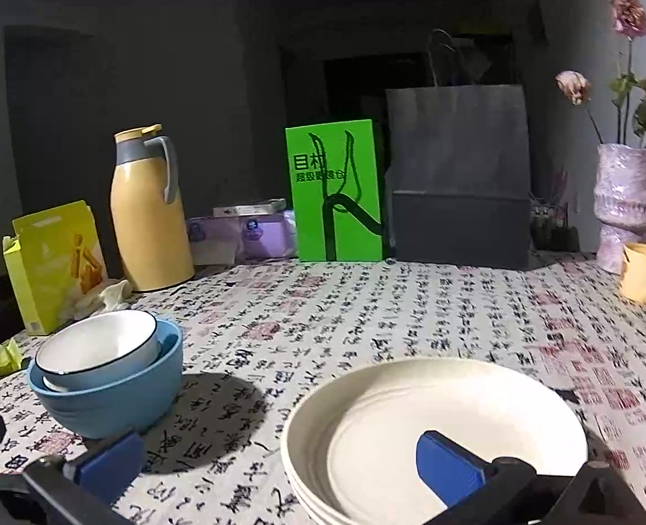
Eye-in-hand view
Which lies at the greater depth: the point at (x=431, y=232) or the point at (x=460, y=31)? Format: JSON
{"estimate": "point at (x=460, y=31)"}
Is the point at (x=575, y=229) in front of the point at (x=457, y=1), as seen from the camera? Format: JSON
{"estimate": true}
Which of the point at (x=240, y=314) and the point at (x=438, y=11) is at the front, depth-wise? Format: JSON
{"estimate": "point at (x=240, y=314)"}
Under 0.5m from the camera, the point at (x=560, y=426)? Format: JSON
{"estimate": true}
